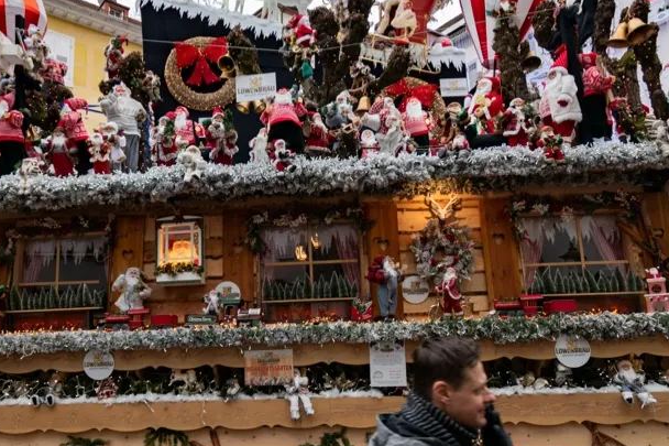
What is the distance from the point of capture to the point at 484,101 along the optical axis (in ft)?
31.4

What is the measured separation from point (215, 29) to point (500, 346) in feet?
27.6

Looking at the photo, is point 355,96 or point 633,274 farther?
point 355,96

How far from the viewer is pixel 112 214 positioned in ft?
26.7

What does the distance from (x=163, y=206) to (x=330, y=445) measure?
3.72m

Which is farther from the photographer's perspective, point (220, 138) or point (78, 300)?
point (220, 138)

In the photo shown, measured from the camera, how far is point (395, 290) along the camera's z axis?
7861 mm

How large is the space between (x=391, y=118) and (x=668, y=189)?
3699mm

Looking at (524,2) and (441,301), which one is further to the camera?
(524,2)

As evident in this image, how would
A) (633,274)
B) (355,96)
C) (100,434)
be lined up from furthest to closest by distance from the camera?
(355,96), (633,274), (100,434)

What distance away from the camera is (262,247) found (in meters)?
8.13

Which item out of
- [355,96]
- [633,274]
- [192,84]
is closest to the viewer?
[633,274]

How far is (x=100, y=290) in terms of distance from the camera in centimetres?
802

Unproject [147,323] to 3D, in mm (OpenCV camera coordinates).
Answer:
(-2427, 1295, 7749)

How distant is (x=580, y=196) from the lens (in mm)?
8387

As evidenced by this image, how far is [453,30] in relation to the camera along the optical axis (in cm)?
2280

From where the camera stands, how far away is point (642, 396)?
695cm

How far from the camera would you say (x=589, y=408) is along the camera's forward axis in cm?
706

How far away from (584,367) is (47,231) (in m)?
7.04

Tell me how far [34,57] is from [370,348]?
665cm

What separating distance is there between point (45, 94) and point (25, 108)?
42cm

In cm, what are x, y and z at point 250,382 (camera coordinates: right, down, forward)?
(-100, 186, 716)

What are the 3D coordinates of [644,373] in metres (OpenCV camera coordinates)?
(3.42, 1.67, 7.36)
